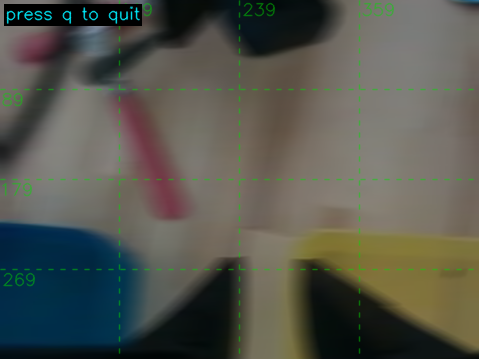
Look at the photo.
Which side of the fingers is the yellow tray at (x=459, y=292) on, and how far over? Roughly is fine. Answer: 129mm right
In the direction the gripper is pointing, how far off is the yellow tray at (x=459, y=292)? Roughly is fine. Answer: 121mm
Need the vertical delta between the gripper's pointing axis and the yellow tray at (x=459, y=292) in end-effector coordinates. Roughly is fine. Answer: 78mm down
